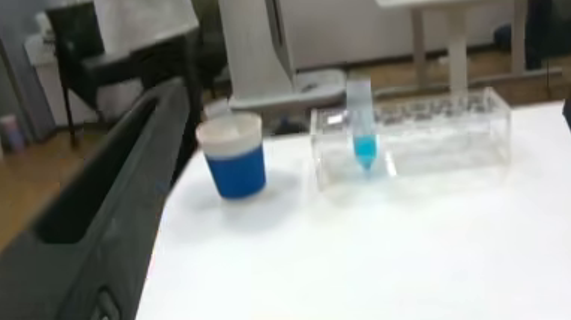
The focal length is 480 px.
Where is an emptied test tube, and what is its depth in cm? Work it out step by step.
Position in the image: (357, 87)
Endpoints: (357, 79), (366, 169)
Apparent span = sqrt((366 - 357)^2 + (169 - 79)^2) = 90 px
Physical span: about 11.1 cm
Distance from the camera = focal length * physical span / apparent span = 480 * 11.1 / 90 = 59.2 cm
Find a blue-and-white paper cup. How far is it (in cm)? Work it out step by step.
Position in the image: (229, 133)
Endpoints: (228, 116), (235, 199)
Apparent span = sqrt((235 - 228)^2 + (199 - 116)^2) = 83 px
Physical span: about 10.3 cm
Distance from the camera = focal length * physical span / apparent span = 480 * 10.3 / 83 = 59.6 cm
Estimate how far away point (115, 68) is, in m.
2.502
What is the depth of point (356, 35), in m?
3.600
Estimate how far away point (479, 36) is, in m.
3.666
